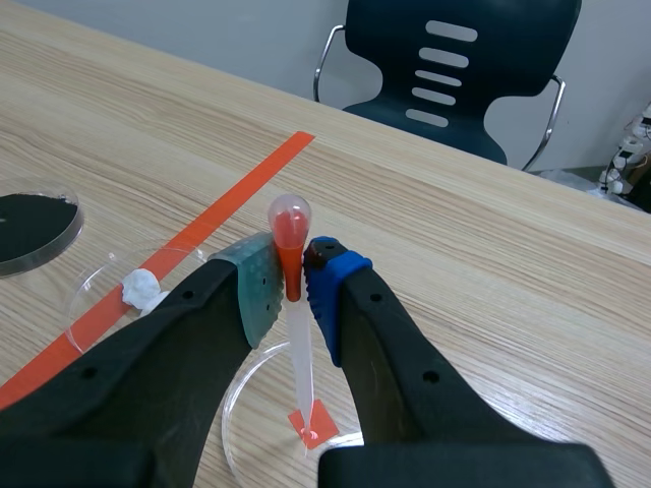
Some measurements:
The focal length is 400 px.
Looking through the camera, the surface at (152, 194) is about 31.7 centimetres away.
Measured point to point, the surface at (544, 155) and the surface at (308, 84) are 97.0 centimetres apart.
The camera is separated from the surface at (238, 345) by 9.7 centimetres.
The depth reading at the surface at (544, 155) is 148.9 centimetres.
